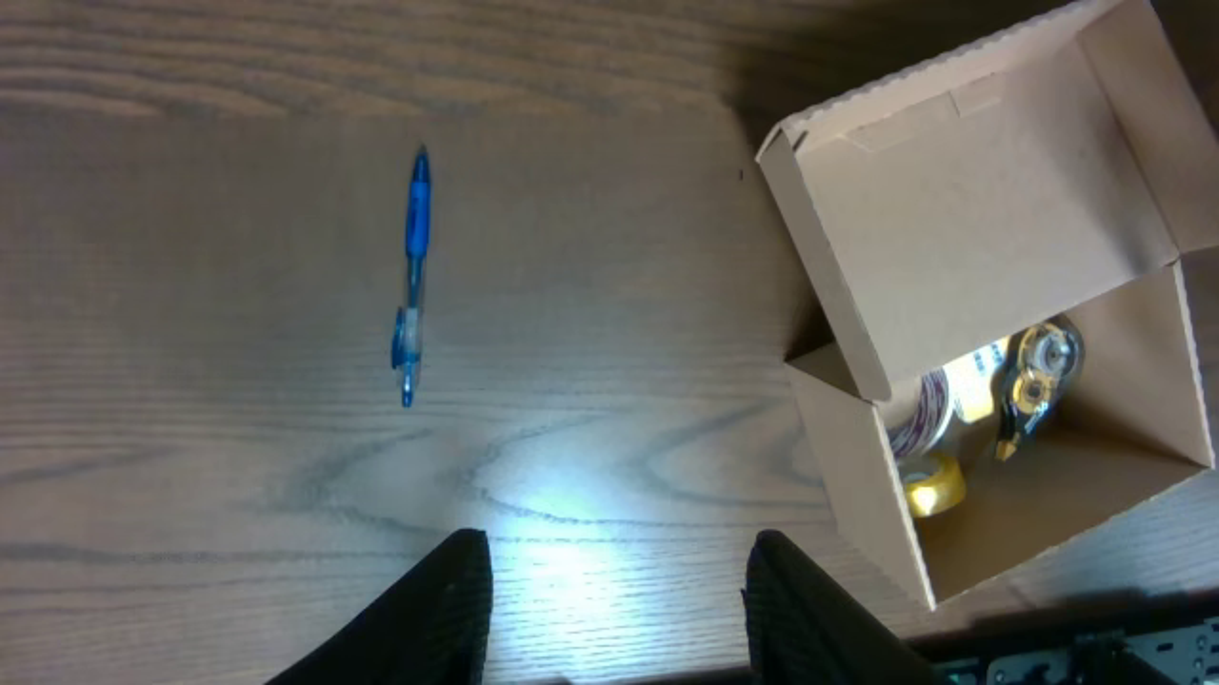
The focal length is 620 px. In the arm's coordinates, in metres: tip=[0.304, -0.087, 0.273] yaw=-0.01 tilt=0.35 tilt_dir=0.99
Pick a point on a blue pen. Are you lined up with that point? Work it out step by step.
Blue pen: at (404, 352)
Where the gripper would land: (518, 324)
Offset right in the picture ≈ -0.065 m
Offset up in the picture ≈ -0.016 m
Picture right, in the arm's axes = (cos(yaw), sin(yaw)) = (cos(-0.01), sin(-0.01)) = (1.000, -0.010)
Picture up, in the arm's axes = (-sin(yaw), cos(yaw)) = (0.010, 1.000)
Move = offset right · picture right + offset up · picture up = -0.065 · (1.000, -0.010) + (-0.016) · (0.010, 1.000) = (-0.065, -0.015) m
Goal = tip + move = (0.304, -0.087) + (-0.065, -0.015) = (0.239, -0.102) m
Distance to move = √((-0.065)² + (-0.015)²) = 0.067 m
Lined up (within 0.02 m)? 0.067 ≥ 0.02, so no
